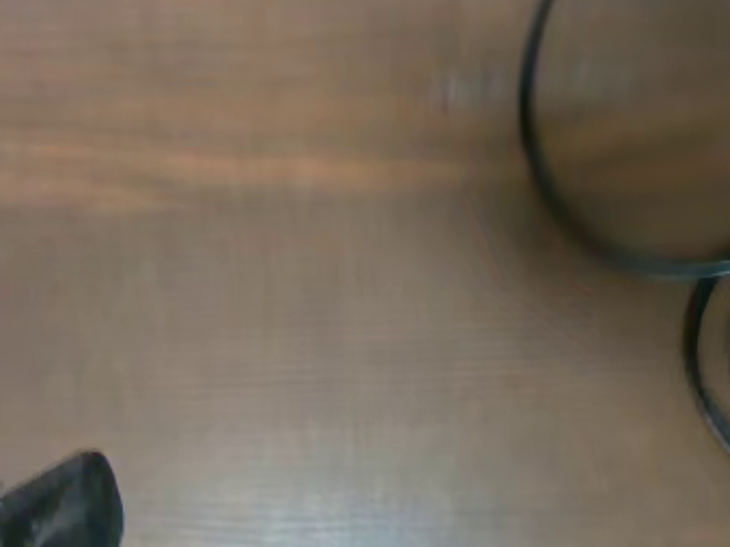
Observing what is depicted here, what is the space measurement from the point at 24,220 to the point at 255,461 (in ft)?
0.455

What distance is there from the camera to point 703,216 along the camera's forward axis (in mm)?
257

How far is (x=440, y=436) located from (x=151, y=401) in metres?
0.111

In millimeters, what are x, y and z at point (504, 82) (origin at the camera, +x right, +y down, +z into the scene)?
(58, -78, 281)

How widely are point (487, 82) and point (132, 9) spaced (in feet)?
0.522

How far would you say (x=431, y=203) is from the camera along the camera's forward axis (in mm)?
276

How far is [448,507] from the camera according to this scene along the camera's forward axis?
253mm

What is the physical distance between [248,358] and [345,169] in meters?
0.084

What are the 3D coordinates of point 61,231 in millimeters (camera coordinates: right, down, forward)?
(-122, -17, 299)

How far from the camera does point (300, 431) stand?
0.876 feet

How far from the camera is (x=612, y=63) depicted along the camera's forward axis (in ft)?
0.904

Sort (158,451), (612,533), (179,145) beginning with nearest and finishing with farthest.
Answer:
(612,533), (158,451), (179,145)

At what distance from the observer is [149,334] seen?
0.932 feet

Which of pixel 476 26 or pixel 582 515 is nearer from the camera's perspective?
pixel 582 515

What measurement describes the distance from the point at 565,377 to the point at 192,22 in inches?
8.52

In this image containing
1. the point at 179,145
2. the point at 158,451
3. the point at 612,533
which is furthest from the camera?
the point at 179,145

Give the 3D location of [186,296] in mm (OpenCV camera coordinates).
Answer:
(-69, 9, 285)

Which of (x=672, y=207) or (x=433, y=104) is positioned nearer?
(x=672, y=207)

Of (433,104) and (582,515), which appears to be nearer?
(582,515)

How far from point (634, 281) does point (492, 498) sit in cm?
9.7

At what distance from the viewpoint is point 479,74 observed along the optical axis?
0.932ft

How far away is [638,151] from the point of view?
267mm

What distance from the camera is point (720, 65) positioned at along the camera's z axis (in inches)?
10.56
